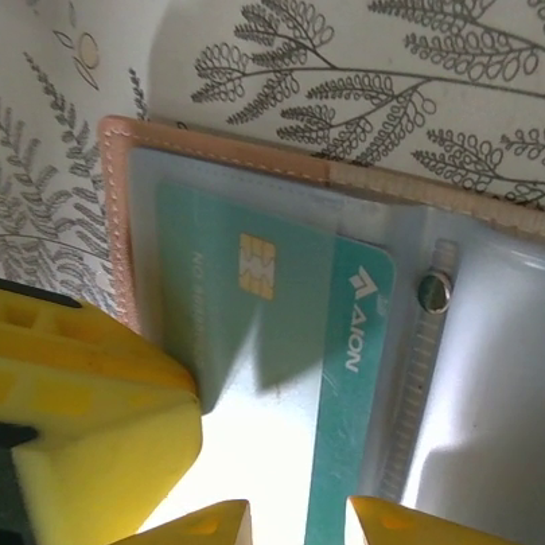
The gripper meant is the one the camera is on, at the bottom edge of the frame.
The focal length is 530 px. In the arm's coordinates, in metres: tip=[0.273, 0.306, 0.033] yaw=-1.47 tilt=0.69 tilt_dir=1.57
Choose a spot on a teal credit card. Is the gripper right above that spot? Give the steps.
Teal credit card: at (276, 299)
Where the gripper would land: (335, 490)
Offset right in the picture ≈ -0.012 m
Offset up in the picture ≈ 0.037 m
Picture right, in the arm's axes = (cos(yaw), sin(yaw)) = (cos(-1.47), sin(-1.47)) = (0.101, -0.995)
Picture up, in the arm's axes = (-sin(yaw), cos(yaw)) = (0.995, 0.101)
Move = offset right × picture right + offset up × picture up = -0.012 × (0.101, -0.995) + 0.037 × (0.995, 0.101) = (0.036, 0.016) m
New position = tip + move = (0.273, 0.306) + (0.036, 0.016) = (0.309, 0.322) m
Distance to move = √(0.036² + 0.016²) = 0.039 m
Lined up (within 0.02 m)? 0.039 ≥ 0.02, so no
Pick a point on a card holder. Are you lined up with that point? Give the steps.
Card holder: at (494, 366)
Where the gripper would land: (335, 490)
Offset right in the picture ≈ 0.024 m
Offset up in the picture ≈ 0.031 m
Picture right, in the arm's axes = (cos(yaw), sin(yaw)) = (cos(-1.47), sin(-1.47)) = (0.101, -0.995)
Picture up, in the arm's axes = (-sin(yaw), cos(yaw)) = (0.995, 0.101)
Move = offset right × picture right + offset up × picture up = 0.024 × (0.101, -0.995) + 0.031 × (0.995, 0.101) = (0.033, -0.021) m
New position = tip + move = (0.273, 0.306) + (0.033, -0.021) = (0.306, 0.285) m
Distance to move = √(0.033² + (-0.021)²) = 0.039 m
Lined up (within 0.02 m)? 0.039 ≥ 0.02, so no
